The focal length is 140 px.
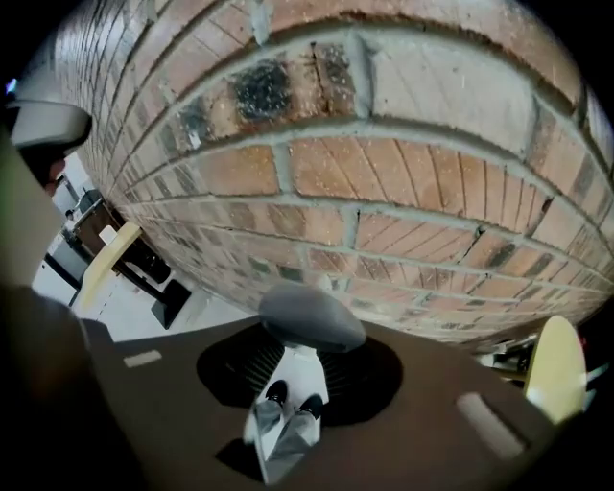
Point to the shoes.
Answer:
(277, 393)

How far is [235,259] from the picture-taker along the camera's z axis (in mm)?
294

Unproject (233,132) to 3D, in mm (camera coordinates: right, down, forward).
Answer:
(-62, -94, 98)

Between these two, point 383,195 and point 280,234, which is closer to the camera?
point 383,195

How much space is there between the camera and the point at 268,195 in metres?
0.138

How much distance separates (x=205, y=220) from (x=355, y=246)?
239mm

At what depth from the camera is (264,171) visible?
4.69 inches

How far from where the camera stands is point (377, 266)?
0.161 meters

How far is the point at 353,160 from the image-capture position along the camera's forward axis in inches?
3.57

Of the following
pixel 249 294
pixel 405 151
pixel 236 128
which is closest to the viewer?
pixel 405 151

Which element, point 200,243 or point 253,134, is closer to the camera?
point 253,134

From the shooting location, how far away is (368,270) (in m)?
0.173

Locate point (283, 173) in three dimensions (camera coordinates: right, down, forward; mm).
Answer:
(-20, -60, 115)

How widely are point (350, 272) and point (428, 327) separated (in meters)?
0.284

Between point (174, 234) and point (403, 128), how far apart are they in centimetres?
55.2

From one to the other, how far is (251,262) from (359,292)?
8.01 inches

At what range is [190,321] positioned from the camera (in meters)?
0.876

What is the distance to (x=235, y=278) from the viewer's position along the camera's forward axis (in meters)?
0.406

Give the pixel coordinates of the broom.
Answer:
[312, 315]
